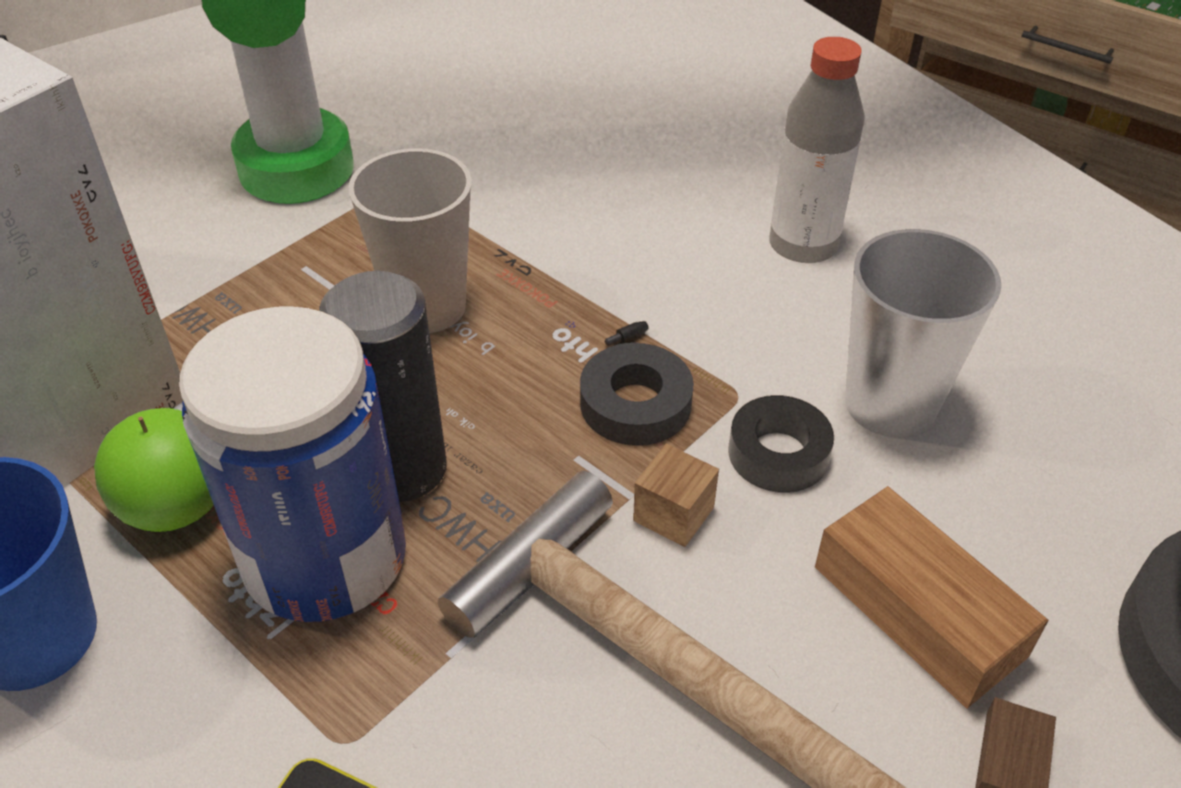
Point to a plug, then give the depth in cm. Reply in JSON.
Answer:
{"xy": [627, 333], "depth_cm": 73.8}

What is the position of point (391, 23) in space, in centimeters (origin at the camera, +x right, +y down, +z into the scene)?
(-18.0, -33.6, 103.4)

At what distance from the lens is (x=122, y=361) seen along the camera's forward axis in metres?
0.652

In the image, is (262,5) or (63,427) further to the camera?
(262,5)

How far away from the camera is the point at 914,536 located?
0.592 metres

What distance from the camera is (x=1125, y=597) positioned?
600 millimetres

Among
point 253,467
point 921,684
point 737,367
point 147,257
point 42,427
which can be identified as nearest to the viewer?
point 253,467

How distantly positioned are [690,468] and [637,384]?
0.105m

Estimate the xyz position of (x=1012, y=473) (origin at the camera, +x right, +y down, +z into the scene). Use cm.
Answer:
(24.8, 4.7, 66.9)

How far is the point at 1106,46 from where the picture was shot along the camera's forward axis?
1.763 m

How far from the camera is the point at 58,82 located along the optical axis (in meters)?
0.543

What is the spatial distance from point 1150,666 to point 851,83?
38.1 cm

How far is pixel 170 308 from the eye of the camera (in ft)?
2.517

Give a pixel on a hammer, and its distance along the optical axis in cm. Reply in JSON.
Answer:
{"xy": [646, 636], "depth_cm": 56.5}

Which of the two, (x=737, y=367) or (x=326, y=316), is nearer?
(x=326, y=316)

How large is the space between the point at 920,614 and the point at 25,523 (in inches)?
17.82

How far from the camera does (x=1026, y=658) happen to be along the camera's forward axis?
22.87 inches

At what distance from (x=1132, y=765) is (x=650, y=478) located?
0.273 meters

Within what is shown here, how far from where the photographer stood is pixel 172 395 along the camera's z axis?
697 millimetres
